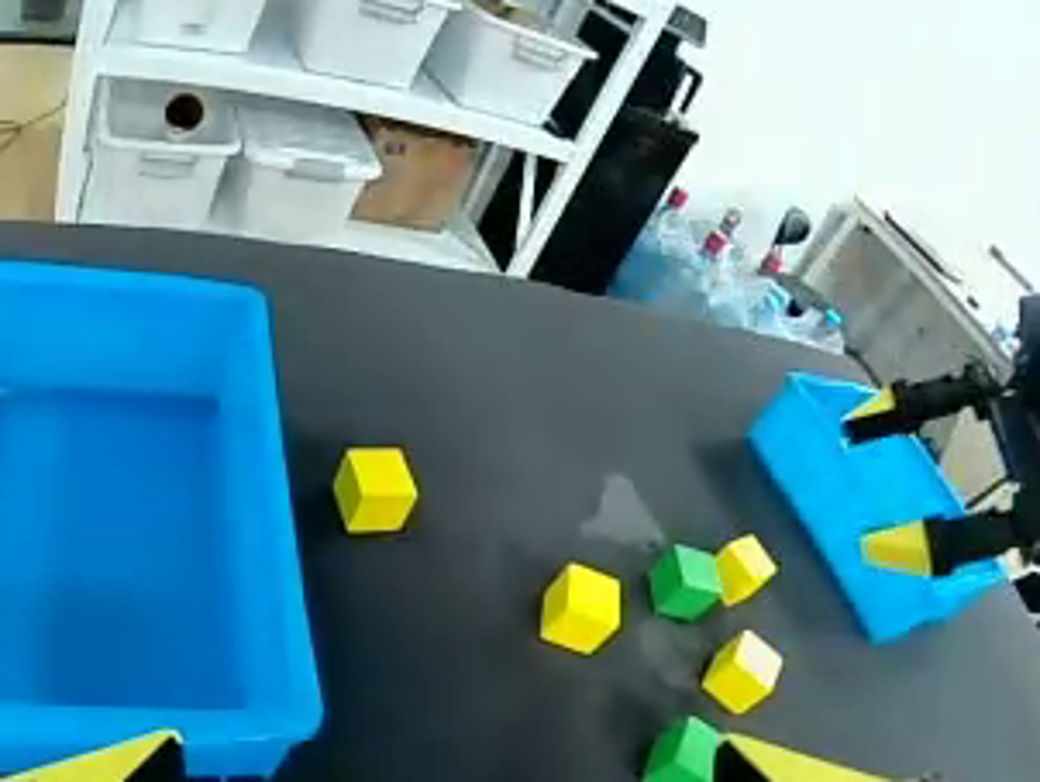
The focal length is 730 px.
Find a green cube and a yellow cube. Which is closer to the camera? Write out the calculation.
Green cube: at (683, 756), depth: about 30.8 cm
Yellow cube: at (587, 594), depth: about 35.5 cm
Depths: 30.8 < 35.5
Closer to the camera: green cube
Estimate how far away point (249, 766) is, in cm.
23.8
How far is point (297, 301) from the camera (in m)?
0.473
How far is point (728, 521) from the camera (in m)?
0.499
